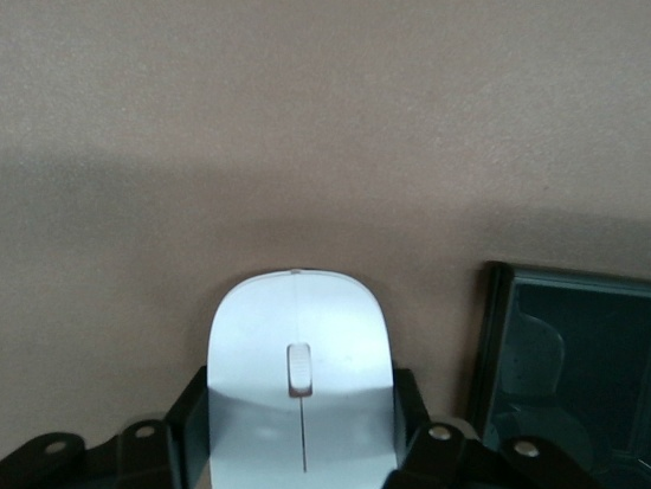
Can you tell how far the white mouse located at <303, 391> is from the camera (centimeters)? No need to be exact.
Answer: 14 cm
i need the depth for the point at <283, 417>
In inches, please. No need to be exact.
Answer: 6 in
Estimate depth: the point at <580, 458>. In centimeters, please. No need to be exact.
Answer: 15 cm
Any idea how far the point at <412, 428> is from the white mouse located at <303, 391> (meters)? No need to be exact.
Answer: 0.03 m
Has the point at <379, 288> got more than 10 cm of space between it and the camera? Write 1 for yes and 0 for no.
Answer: 1
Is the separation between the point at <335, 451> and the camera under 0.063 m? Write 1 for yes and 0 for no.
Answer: 0
